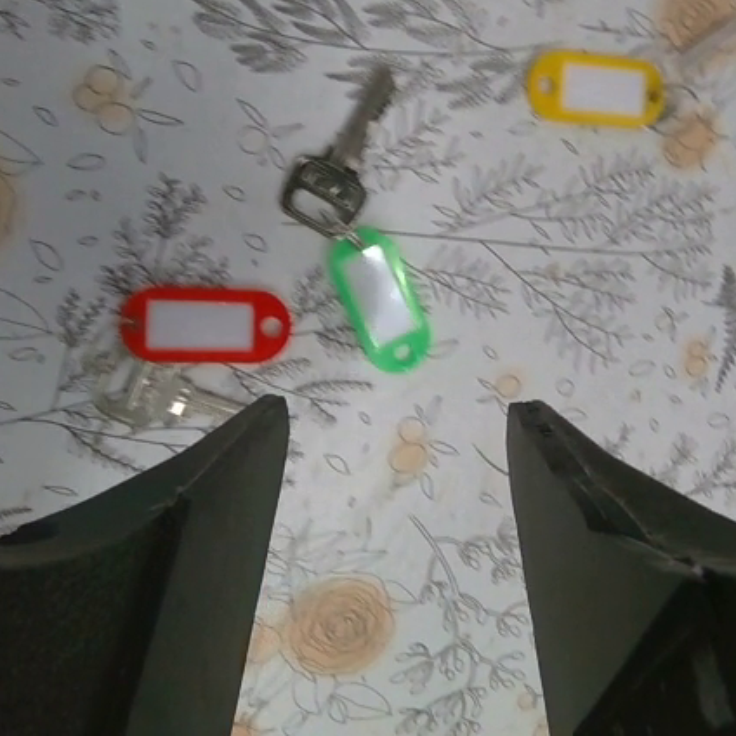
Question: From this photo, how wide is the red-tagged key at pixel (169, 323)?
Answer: 2.1 cm.

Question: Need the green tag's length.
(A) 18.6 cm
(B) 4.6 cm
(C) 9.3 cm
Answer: B

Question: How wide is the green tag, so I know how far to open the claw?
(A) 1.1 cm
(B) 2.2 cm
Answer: B

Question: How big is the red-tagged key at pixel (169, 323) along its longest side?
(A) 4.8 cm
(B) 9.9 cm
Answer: A

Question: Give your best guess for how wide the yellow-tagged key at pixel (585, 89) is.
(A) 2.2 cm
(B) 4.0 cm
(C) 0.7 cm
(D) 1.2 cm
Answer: A

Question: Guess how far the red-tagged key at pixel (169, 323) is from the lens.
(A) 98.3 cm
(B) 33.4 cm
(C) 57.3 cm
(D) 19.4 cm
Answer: D

